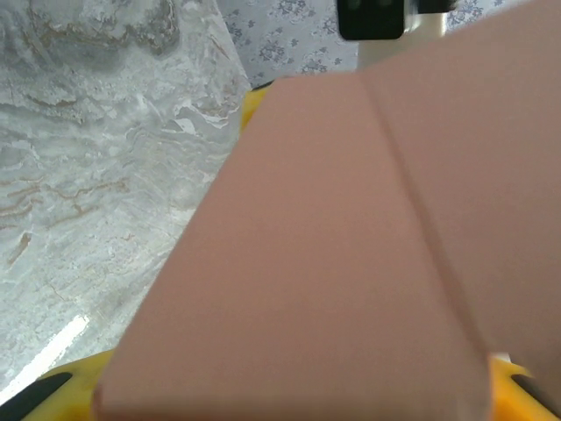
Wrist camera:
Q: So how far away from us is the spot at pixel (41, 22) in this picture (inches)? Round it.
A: Approx. 11 inches.
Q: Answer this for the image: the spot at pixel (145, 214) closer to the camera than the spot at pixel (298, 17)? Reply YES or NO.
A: YES.
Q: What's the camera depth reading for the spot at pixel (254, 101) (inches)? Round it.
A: Approx. 7 inches.
